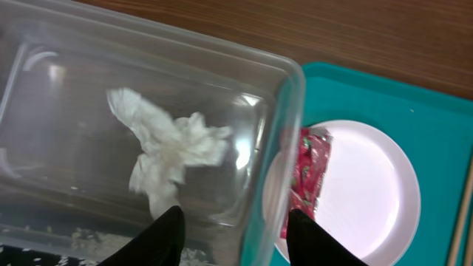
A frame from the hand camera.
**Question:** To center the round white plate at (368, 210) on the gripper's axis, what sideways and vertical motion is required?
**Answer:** right by 163 mm, down by 144 mm

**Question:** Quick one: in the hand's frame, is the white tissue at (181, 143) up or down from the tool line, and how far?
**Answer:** down by 53 mm

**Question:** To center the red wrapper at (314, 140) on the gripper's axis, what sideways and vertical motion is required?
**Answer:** right by 85 mm, down by 50 mm

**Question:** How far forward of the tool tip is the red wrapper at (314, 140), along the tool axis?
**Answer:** 164 mm

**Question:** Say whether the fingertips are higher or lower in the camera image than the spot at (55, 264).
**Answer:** higher

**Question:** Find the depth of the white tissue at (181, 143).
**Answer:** 261 mm

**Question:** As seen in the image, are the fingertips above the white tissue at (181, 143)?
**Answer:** nope

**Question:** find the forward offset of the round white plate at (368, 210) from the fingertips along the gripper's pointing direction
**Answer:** 154 mm

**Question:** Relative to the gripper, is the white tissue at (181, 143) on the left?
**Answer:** yep

